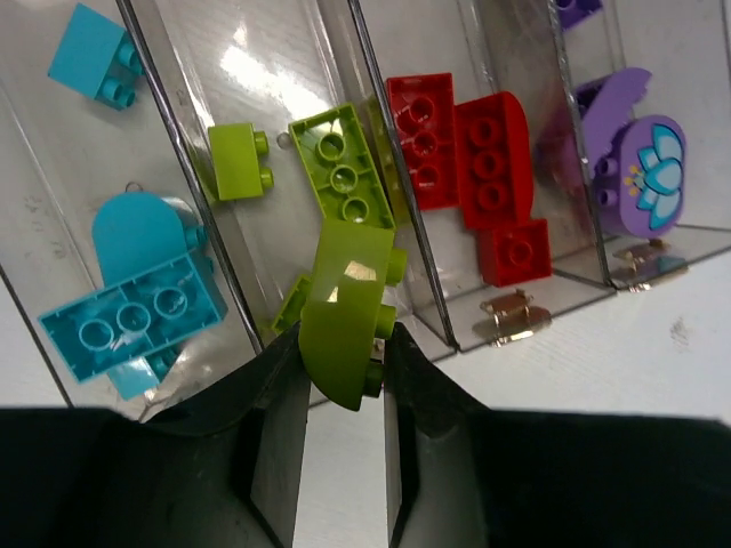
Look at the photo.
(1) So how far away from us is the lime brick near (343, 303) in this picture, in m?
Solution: Its depth is about 0.113 m.
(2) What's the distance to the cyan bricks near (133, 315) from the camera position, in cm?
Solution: Depth: 17.7 cm.
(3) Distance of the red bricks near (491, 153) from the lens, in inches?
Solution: Estimated at 8.5 in.
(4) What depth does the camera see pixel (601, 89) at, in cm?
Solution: I'd estimate 21.5 cm.
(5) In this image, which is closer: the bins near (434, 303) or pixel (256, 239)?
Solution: The closer one is the bins near (434, 303).
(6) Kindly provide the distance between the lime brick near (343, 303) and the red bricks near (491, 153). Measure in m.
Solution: 0.140 m
